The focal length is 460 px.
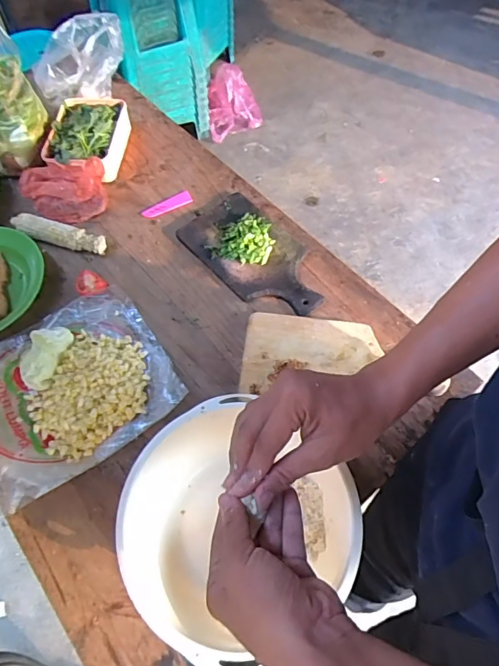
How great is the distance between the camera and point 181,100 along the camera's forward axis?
1.85 m

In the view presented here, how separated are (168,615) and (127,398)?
270 mm

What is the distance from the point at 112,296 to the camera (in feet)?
2.27

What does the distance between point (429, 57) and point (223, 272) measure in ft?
7.67

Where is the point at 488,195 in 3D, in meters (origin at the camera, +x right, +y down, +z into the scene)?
(0.976, -0.560, 1.861)

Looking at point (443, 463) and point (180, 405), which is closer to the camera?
point (443, 463)

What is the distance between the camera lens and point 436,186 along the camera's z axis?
189.3cm

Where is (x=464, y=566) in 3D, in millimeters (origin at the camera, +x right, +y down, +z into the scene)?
(184, 200, 389)

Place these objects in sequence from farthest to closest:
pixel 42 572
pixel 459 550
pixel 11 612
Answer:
pixel 11 612
pixel 42 572
pixel 459 550

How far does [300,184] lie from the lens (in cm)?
189.6

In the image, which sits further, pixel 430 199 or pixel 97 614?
pixel 430 199

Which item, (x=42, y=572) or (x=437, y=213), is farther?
(x=437, y=213)

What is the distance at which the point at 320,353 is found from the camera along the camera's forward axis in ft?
2.11

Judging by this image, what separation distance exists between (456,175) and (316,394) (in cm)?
192.2

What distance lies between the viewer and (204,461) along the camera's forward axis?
1.862 ft

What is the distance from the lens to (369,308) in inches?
27.32

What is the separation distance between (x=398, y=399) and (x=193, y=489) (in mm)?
318

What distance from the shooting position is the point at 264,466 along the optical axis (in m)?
0.35

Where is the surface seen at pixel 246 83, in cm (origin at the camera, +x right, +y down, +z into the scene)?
(-1.4, -118.4, 216.6)

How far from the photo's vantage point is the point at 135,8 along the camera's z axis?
1.52 m

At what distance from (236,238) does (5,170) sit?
18.24 inches

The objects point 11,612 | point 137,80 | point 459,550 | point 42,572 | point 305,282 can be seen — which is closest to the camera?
point 459,550

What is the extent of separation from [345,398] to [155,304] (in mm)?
433
